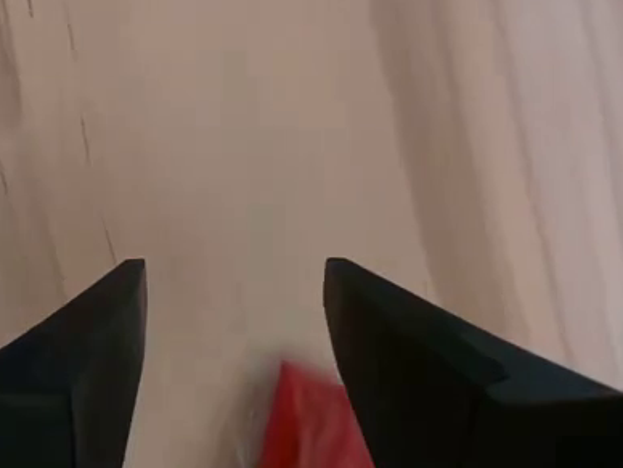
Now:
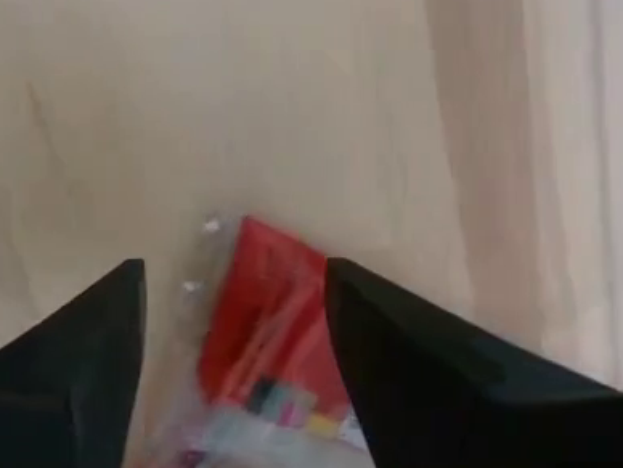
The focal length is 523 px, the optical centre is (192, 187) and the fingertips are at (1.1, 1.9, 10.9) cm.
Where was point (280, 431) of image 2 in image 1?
out of view
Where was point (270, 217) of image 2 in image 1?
[302, 360]
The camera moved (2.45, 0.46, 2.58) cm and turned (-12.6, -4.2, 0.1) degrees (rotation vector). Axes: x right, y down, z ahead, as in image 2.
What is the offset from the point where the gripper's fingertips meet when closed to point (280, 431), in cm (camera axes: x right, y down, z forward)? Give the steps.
Same point in image 1: out of view, so can't triangulate
Depth by eye: about 13.7 cm
Right of the camera = (x - centre x) * depth / focal length = (280 - 192) * 13.7 / 523 = 2.3 cm
Down from the camera = (y - centre y) * depth / focal length = (431 - 187) * 13.7 / 523 = 6.4 cm
Offset = (right, down, depth) - fingertips = (2.3, 6.4, 13.7) - (1.1, 1.9, 10.9) = (1.2, 4.5, 2.8) cm
Between the fingers? no
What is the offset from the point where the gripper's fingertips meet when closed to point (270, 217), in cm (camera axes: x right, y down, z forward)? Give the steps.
Same point in image 1: (302, 360)
Lens distortion: small
Without the rotation = (302, 360) rotated by (12.6, 4.2, -0.1) degrees = (337, 241)
Shift in x = 337 - 270 = 67 px
Pixels from centre = 337 - 192 = 145 px
Depth = (focal length * move right - pixels from centre * move ahead) / shift = (523 * 2.45 - 145 * 2.58) / 67 = (1281.35 - 374.1) / 67 = 907.25 / 67 = 13.5 cm
Right of the camera = (x - centre x) * depth / focal length = (270 - 192) * 13.5 / 523 = 2.0 cm
Down from the camera = (y - centre y) * depth / focal length = (217 - 187) * 13.5 / 523 = 0.8 cm
Offset = (right, down, depth) - fingertips = (2.0, 0.8, 13.5) - (1.1, 1.9, 10.9) = (0.9, -1.1, 2.6) cm
Between the fingers? no
